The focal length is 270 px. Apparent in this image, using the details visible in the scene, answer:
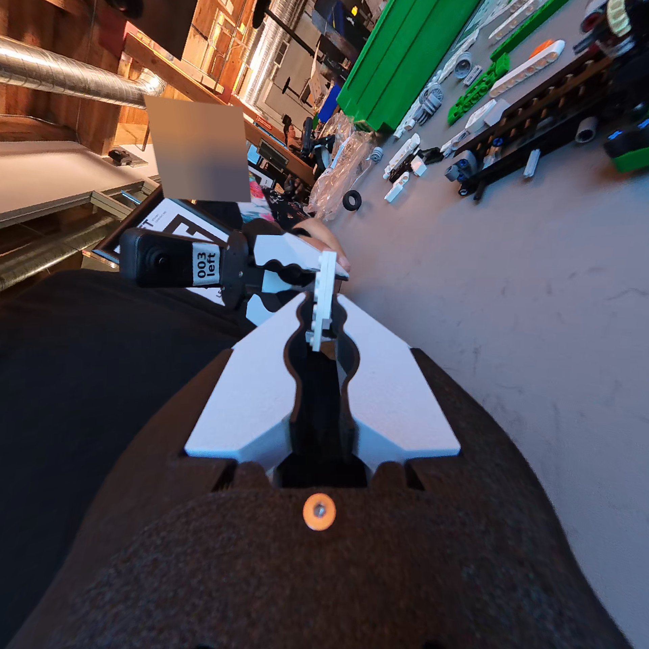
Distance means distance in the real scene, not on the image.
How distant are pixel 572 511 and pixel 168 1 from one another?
4.595 m

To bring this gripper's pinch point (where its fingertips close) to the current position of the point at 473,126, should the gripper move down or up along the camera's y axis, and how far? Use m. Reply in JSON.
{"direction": "up", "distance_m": 0.153}

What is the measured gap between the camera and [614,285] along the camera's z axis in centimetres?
10.2

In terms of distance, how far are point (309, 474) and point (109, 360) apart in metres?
0.197

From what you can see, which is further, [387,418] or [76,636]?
[387,418]

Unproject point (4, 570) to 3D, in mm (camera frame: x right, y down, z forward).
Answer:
(-171, 131, 145)

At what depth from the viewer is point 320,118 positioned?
2.474 m

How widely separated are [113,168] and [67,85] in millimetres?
1258

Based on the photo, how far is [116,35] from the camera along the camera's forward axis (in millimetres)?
2800

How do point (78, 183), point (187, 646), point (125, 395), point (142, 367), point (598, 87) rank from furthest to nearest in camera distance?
point (78, 183) > point (142, 367) > point (125, 395) > point (598, 87) > point (187, 646)

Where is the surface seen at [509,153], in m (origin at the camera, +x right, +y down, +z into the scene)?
(0.124, -0.115, 0.183)

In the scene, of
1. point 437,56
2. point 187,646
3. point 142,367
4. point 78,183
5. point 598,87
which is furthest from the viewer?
point 78,183

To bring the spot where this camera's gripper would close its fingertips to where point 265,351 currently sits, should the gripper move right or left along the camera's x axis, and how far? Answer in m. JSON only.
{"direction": "left", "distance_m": 0.019}

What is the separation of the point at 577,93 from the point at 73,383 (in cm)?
37.0

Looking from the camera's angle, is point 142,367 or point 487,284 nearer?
point 487,284

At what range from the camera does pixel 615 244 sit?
0.107 meters

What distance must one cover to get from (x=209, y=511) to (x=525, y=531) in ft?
0.191

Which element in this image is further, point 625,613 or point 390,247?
point 390,247

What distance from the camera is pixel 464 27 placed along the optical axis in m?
0.386

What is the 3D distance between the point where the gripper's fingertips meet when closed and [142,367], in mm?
194

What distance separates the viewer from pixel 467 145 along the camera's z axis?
0.623 ft

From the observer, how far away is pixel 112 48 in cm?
285.0

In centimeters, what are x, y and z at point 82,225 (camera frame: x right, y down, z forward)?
(-304.5, -124.7, 342.3)

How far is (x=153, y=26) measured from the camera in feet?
9.284

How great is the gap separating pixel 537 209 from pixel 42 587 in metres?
0.334

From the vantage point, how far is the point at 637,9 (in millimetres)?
91

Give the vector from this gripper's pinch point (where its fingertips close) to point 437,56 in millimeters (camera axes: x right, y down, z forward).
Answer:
(169, -383, 253)
